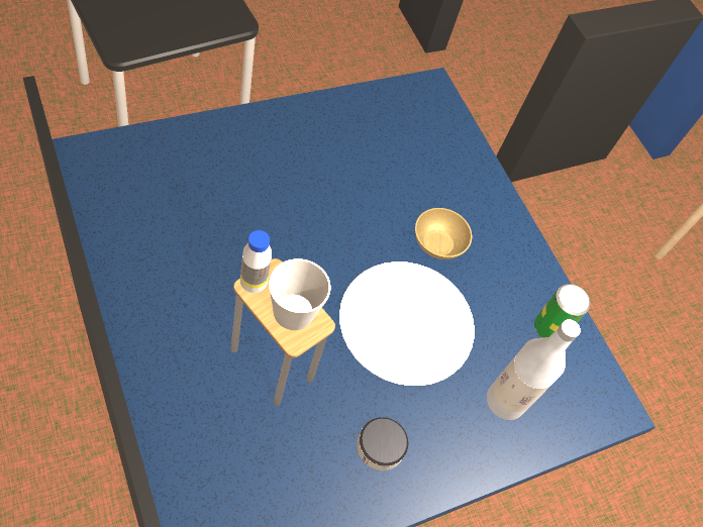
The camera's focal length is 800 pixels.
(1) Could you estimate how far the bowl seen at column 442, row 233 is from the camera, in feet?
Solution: Roughly 5.4 ft
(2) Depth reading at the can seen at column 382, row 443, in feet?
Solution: Roughly 4.5 ft
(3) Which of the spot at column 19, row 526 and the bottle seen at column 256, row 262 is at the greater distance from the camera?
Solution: The spot at column 19, row 526
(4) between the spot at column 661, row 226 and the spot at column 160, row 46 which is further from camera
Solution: The spot at column 661, row 226
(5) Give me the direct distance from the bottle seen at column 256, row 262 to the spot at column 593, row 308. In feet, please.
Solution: Roughly 5.2 ft
